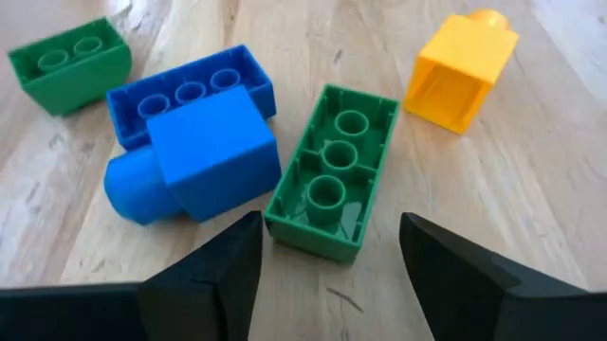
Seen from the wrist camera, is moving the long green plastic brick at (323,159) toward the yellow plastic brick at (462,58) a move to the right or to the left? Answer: Right
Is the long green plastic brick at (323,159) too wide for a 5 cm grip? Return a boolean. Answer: False
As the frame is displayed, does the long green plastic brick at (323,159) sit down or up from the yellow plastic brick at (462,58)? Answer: Down
